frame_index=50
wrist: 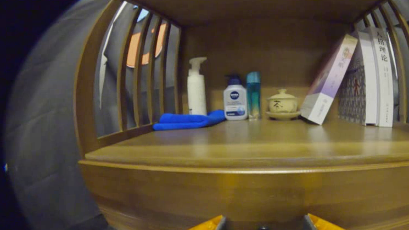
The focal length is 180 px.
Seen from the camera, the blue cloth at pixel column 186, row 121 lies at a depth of 15.1 inches.
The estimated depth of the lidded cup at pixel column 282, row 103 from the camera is 14.7 inches.
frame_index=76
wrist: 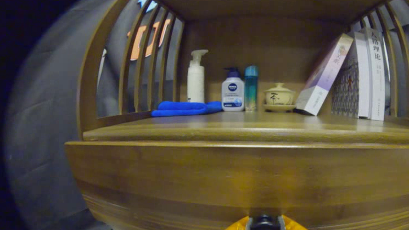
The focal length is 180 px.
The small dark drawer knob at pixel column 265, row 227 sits 4.0 inches from the camera.
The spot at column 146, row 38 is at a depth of 14.4 inches.
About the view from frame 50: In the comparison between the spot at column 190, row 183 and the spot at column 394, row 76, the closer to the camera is the spot at column 190, row 183.
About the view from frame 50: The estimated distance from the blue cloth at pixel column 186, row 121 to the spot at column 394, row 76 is 17.9 inches.
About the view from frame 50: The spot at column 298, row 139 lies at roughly 7.2 inches from the camera.
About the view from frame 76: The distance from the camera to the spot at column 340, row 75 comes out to 13.4 inches.
